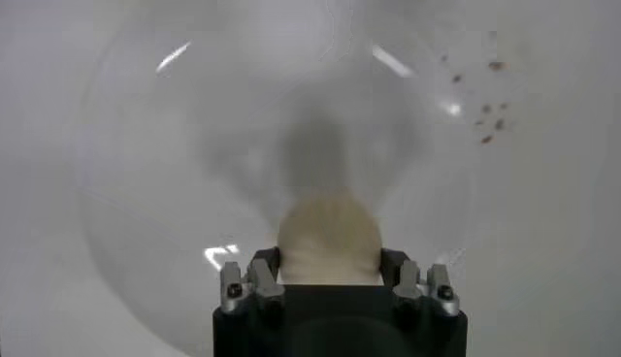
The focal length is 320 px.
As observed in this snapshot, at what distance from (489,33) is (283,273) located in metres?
0.31

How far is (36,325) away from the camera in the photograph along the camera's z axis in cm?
26.4

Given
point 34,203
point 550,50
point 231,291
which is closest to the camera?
point 231,291

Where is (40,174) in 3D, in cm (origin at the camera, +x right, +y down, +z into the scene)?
(-22.8, -0.5, 26.2)

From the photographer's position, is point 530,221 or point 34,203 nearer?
point 34,203

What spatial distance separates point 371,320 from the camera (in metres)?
0.14

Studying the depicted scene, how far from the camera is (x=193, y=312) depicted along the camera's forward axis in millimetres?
279

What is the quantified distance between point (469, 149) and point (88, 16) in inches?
14.48

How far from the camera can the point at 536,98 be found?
1.077 feet

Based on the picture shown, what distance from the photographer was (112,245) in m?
0.27

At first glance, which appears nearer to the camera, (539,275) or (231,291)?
(231,291)

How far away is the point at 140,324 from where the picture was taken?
0.27 m

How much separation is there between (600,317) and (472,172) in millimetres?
220

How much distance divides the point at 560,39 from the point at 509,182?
15.3 cm

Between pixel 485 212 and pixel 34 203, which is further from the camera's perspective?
pixel 485 212

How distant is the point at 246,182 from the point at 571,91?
343 millimetres

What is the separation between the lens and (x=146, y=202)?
0.899 ft

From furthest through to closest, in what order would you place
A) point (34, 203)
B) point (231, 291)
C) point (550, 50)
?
point (550, 50) → point (34, 203) → point (231, 291)

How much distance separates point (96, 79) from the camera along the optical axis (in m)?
0.27

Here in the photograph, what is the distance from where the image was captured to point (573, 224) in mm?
338

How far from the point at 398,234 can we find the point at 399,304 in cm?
16.6

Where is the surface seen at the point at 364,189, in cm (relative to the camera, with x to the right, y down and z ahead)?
(4.8, 0.9, 30.2)

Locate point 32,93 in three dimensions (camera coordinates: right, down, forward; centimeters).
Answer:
(-23.2, -7.1, 26.0)
